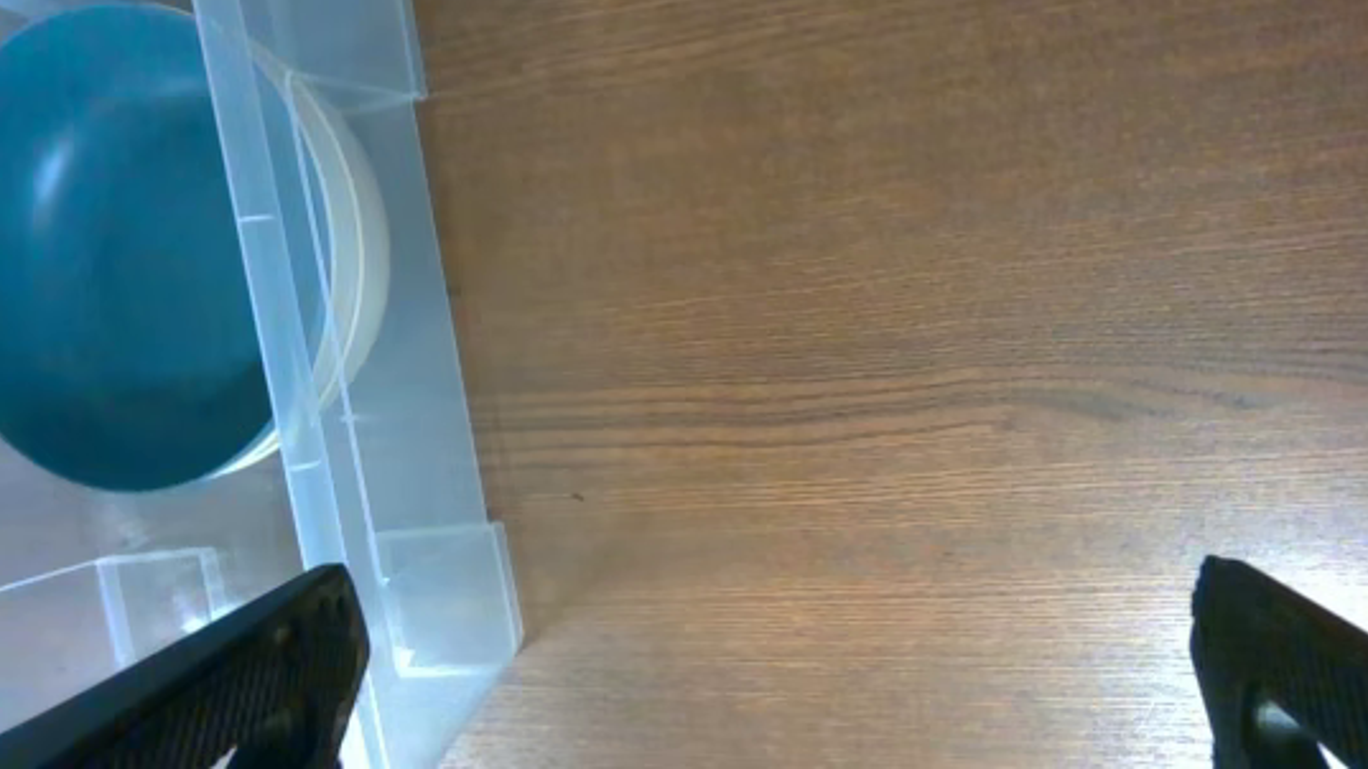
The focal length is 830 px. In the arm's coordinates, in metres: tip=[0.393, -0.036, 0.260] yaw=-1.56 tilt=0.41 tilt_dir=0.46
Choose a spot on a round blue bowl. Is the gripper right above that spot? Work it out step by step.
Round blue bowl: at (108, 365)
Spot straight below the gripper: (877, 351)
Error right in the image ≈ -0.364 m
Error up in the image ≈ -0.015 m
Image right, in the arm's axes = (cos(yaw), sin(yaw)) = (cos(-1.56), sin(-1.56)) = (0.011, -1.000)
Image up, in the arm's axes = (-sin(yaw), cos(yaw)) = (1.000, 0.011)
Move = error right × image right + error up × image up = -0.364 × (0.011, -1.000) + (-0.015) × (1.000, 0.011) = (-0.019, 0.364) m
Goal = tip + move = (0.393, -0.036) + (-0.019, 0.364) = (0.374, 0.328) m
Length of the move = √((-0.019)² + 0.364²) = 0.364 m
Lined up (within 0.02 m)? 0.364 ≥ 0.02, so no
